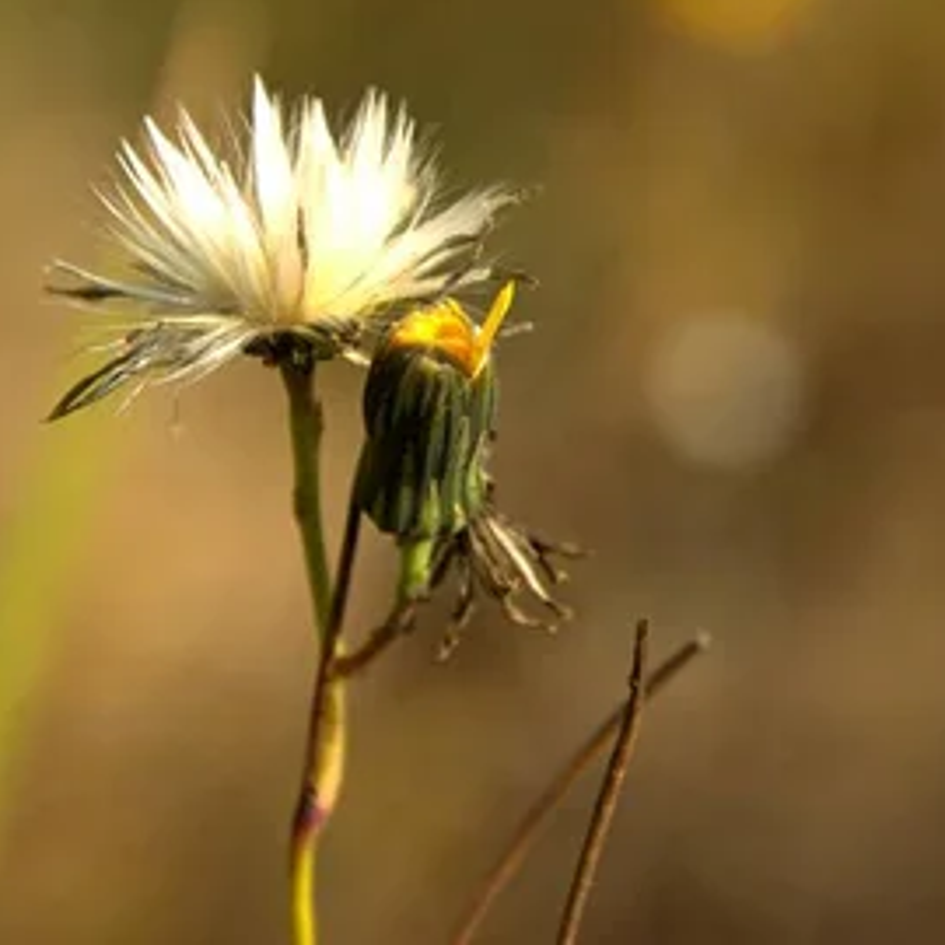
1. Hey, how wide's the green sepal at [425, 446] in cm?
0.6
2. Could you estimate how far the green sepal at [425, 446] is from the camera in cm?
16.3
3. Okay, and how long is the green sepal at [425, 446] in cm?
1.0
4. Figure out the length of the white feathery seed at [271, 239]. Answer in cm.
2.6
